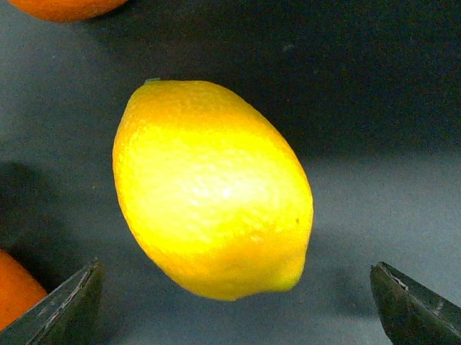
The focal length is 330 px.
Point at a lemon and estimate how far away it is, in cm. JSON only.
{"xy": [211, 188], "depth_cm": 9.1}
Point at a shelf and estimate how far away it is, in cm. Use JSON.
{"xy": [373, 122], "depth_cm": 13.7}
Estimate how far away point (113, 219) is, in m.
0.160
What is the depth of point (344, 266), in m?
0.135
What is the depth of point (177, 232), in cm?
9.4
